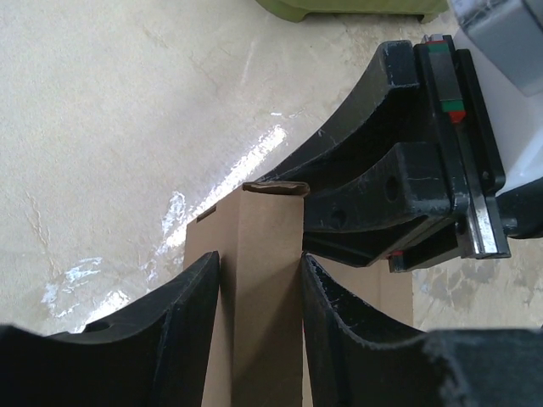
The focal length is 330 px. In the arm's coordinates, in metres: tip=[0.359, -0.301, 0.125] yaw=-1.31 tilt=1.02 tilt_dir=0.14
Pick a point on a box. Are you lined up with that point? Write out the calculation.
Box: at (255, 226)
Where the gripper would land, going straight down: (258, 260)
Error right in the image ≈ -0.004 m
Error up in the image ≈ 0.012 m
Image right, in the arm's axes = (cos(yaw), sin(yaw)) = (cos(-1.31), sin(-1.31)) = (0.258, -0.966)
Image up, in the arm's axes = (-sin(yaw), cos(yaw)) = (0.966, 0.258)
Move = error right * image right + error up * image up = -0.004 * (0.258, -0.966) + 0.012 * (0.966, 0.258) = (0.011, 0.007) m
New position = tip + move = (0.359, -0.301) + (0.011, 0.007) = (0.370, -0.294) m
Distance to move = sqrt(0.011^2 + 0.007^2) = 0.013 m
Lined up (within 0.02 m)? 0.013 < 0.02, so yes
